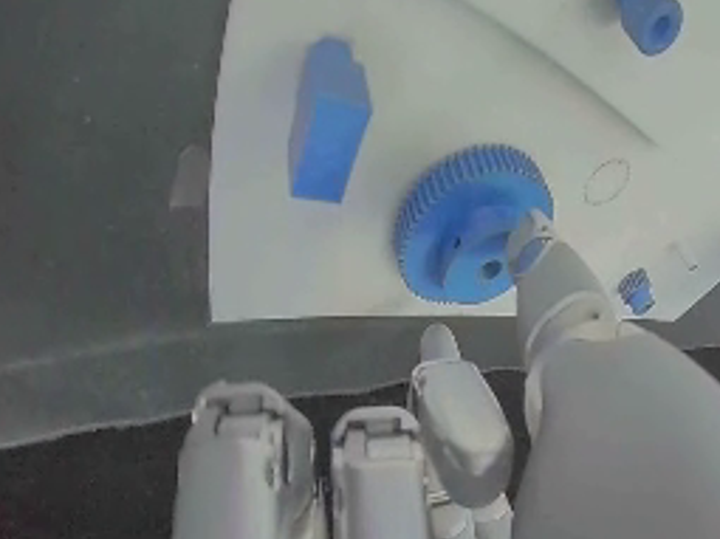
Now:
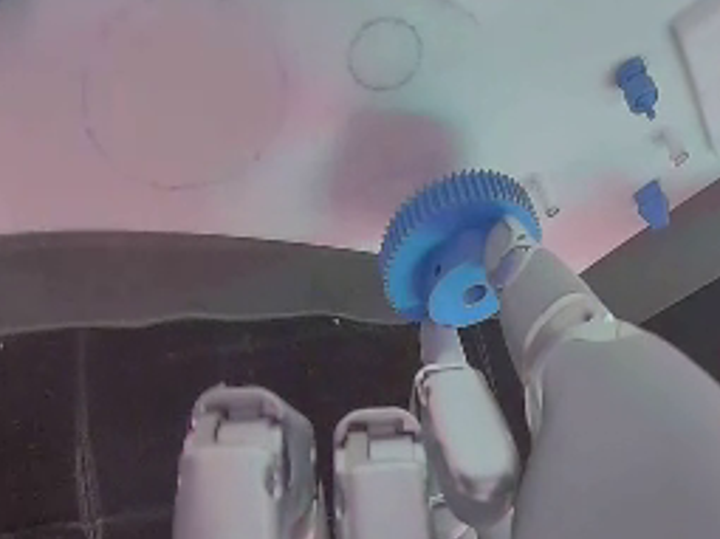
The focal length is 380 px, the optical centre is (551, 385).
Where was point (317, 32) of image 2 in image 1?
[569, 171]
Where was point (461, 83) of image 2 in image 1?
[645, 191]
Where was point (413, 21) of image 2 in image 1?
[627, 158]
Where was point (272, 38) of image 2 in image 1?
[541, 176]
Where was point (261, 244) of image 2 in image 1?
[480, 318]
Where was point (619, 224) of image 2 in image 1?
out of view
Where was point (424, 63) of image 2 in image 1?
[627, 182]
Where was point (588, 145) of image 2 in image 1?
[714, 212]
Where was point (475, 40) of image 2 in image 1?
[659, 163]
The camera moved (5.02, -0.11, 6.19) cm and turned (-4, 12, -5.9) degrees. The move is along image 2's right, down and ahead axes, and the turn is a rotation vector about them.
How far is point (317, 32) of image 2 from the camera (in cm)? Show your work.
Same point in image 1: (569, 171)
Lens distortion: too large to triangulate
Depth ~ 7.6 cm
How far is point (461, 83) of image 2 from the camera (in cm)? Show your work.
Same point in image 1: (645, 191)
Lens distortion: too large to triangulate
Depth ~ 11.7 cm
